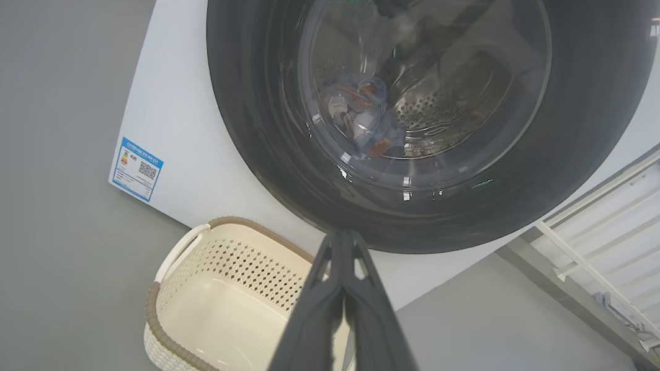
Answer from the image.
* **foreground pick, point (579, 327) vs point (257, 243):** Point (257, 243).
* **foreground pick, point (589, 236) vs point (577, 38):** Point (577, 38).
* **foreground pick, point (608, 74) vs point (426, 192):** Point (608, 74).
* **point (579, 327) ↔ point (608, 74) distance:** 61.8 inches.
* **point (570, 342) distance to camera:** 46.2 inches.
